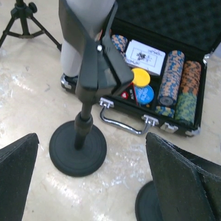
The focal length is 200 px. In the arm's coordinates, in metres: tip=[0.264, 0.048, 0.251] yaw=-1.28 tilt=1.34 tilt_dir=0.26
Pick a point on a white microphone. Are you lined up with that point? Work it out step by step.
White microphone: pixel (71, 61)
Spot straight below the gripper: (74, 194)
Offset right in the image ≈ -0.019 m
Offset up in the image ≈ 0.113 m
Image right, in the arm's axes = (cos(yaw), sin(yaw)) = (cos(-1.28), sin(-1.28)) = (0.287, -0.958)
Image up, in the arm's axes = (-sin(yaw), cos(yaw)) = (0.958, 0.287)
Move = offset right × image right + offset up × image up = -0.019 × (0.287, -0.958) + 0.113 × (0.958, 0.287) = (0.103, 0.051) m
Target = tip + move = (0.264, 0.048) + (0.103, 0.051) = (0.367, 0.099) m
Length of the move = √(0.103² + 0.051²) = 0.115 m
Lined up (within 0.02 m)? 0.115 ≥ 0.02, so no
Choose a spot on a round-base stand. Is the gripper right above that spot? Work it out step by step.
Round-base stand: pixel (78, 147)
Spot straight below the gripper: (74, 194)
Offset right in the image ≈ 0.002 m
Offset up in the image ≈ 0.076 m
Image right, in the arm's axes = (cos(yaw), sin(yaw)) = (cos(-1.28), sin(-1.28)) = (0.287, -0.958)
Image up, in the arm's axes = (-sin(yaw), cos(yaw)) = (0.958, 0.287)
Move = offset right × image right + offset up × image up = 0.002 × (0.287, -0.958) + 0.076 × (0.958, 0.287) = (0.073, 0.020) m
Target = tip + move = (0.264, 0.048) + (0.073, 0.020) = (0.337, 0.068) m
Length of the move = √(0.073² + 0.020²) = 0.076 m
Lined up (within 0.02 m)? 0.076 ≥ 0.02, so no
